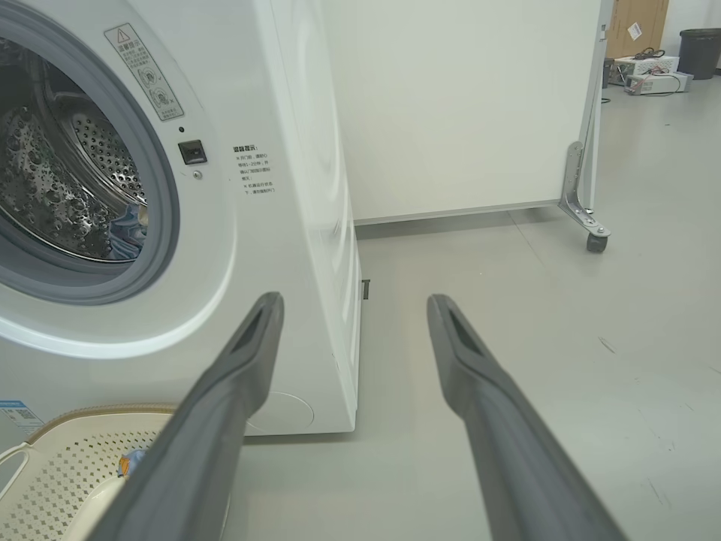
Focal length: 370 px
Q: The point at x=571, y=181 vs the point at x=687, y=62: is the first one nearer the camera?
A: yes
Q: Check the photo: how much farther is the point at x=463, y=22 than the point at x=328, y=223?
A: 33.3 centimeters
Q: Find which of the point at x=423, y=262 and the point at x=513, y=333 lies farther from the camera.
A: the point at x=423, y=262
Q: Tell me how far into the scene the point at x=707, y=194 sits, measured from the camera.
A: 116.1 centimeters
